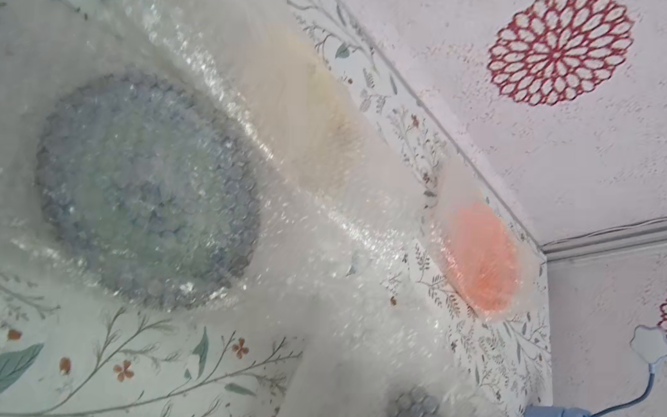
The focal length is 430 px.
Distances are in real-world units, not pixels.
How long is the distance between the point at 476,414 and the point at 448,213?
0.24 m

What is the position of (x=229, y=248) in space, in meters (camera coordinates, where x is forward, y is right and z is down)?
(0.329, -0.079, 0.030)

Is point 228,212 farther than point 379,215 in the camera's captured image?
No

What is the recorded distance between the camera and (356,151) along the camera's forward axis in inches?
18.01

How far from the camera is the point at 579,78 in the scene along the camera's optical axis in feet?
1.98

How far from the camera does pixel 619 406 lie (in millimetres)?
732

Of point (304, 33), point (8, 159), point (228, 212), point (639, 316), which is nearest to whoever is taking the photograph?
point (8, 159)

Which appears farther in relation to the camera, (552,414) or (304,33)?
(552,414)

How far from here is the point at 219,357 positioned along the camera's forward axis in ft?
0.98

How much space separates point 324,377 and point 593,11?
1.655 feet

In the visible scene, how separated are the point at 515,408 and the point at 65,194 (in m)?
0.61

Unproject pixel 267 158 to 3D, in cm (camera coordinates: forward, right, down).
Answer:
(37.7, -5.6, -3.8)

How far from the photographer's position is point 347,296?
1.327 feet

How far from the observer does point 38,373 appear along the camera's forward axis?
0.23 metres

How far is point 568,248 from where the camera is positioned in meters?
0.89

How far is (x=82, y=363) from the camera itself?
0.795 feet

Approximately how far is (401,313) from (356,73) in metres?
0.26

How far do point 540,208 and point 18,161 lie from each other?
817mm

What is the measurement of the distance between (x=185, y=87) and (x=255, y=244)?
0.12 m

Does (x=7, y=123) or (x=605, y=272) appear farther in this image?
(x=605, y=272)

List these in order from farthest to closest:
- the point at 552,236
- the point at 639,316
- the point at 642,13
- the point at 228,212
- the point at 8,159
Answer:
the point at 552,236 → the point at 639,316 → the point at 642,13 → the point at 228,212 → the point at 8,159

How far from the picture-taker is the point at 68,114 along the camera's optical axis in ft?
0.90

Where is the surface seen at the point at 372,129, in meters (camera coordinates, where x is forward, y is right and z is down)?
(0.482, 0.042, -0.078)
